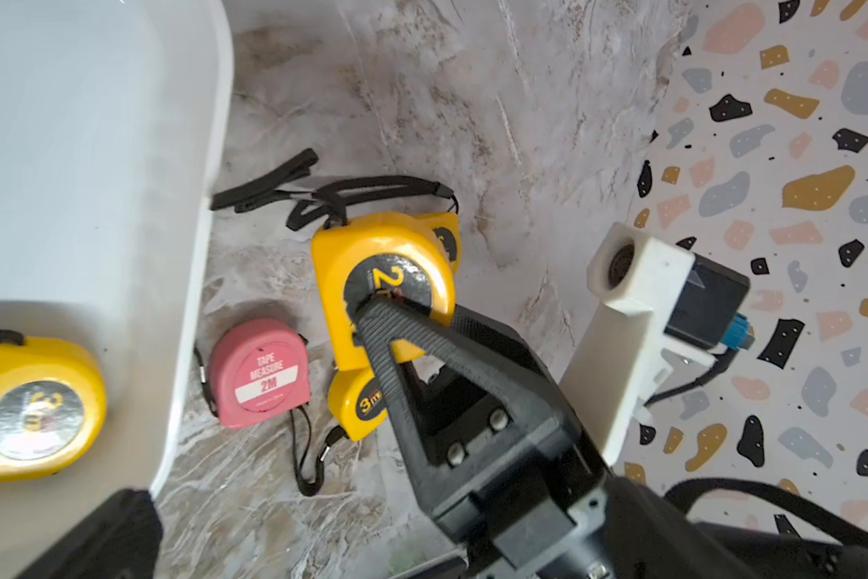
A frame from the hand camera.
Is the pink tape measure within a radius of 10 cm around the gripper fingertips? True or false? False.
